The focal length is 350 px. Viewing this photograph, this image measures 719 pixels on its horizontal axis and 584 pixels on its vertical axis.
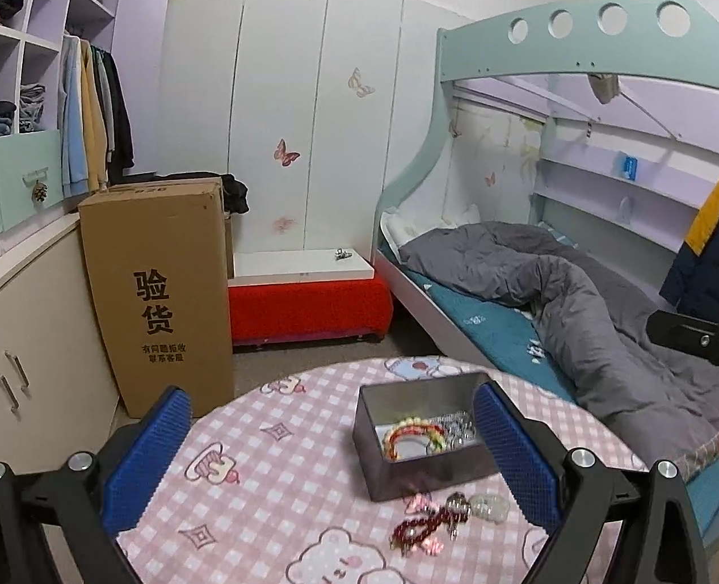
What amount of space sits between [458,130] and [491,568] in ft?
6.411

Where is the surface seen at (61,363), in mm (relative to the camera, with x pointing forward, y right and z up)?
(645, -763, -190)

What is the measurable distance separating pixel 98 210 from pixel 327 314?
1048 millimetres

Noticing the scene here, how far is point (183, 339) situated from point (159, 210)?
0.423 m

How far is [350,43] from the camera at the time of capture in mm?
1380

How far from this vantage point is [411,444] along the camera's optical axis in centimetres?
33.5

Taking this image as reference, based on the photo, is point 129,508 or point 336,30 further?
point 336,30

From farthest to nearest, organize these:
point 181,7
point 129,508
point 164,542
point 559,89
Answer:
point 559,89 → point 181,7 → point 164,542 → point 129,508

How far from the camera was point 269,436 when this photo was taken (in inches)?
12.88

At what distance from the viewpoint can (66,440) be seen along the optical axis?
59.9 cm

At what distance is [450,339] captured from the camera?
1.234 meters

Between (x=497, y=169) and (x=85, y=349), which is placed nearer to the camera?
(x=85, y=349)

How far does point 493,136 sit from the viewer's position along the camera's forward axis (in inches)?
71.82

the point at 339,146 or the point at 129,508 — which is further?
the point at 339,146

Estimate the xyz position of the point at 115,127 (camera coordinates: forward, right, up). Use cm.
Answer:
(101.2, -94.0, 64.5)

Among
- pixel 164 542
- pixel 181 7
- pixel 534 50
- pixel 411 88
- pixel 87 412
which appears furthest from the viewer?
pixel 411 88

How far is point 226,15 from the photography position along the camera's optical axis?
1129mm

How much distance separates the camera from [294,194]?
64.58 inches

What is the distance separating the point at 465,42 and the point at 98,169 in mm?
1634

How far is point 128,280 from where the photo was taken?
2.863ft

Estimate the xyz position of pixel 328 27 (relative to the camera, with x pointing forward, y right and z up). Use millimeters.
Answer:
(1311, -123, 1251)

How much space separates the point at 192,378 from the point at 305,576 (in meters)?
1.041

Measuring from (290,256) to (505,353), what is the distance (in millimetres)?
1091
